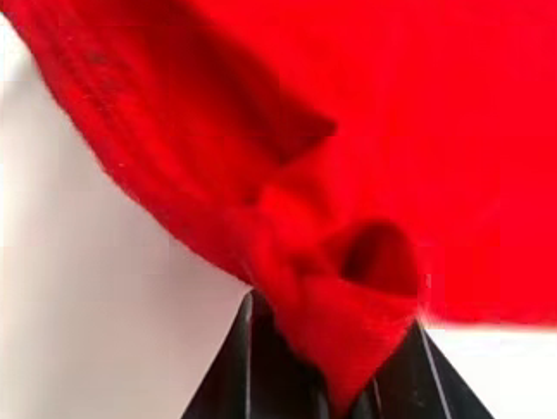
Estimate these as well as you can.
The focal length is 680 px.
How far away from the viewer does the spot at [249, 397] sit? 6.5 cm, roughly.
depth from camera for the spot at [261, 323] Close to 7.1 cm.
What's the as-the-crow-flies distance from the spot at [326, 295] to the spot at [249, 397]? 1.3 cm or so.
how far away is the spot at [326, 295] from the camera in this shot Looks like 6.9 cm.
